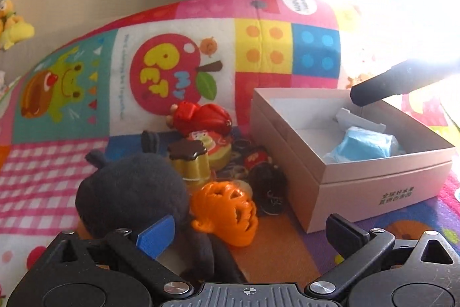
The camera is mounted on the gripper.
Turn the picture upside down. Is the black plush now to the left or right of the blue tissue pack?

right

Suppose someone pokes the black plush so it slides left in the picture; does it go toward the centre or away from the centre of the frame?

away from the centre

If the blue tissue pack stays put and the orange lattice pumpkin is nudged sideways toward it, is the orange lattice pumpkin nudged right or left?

right

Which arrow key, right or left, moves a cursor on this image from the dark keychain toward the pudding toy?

left

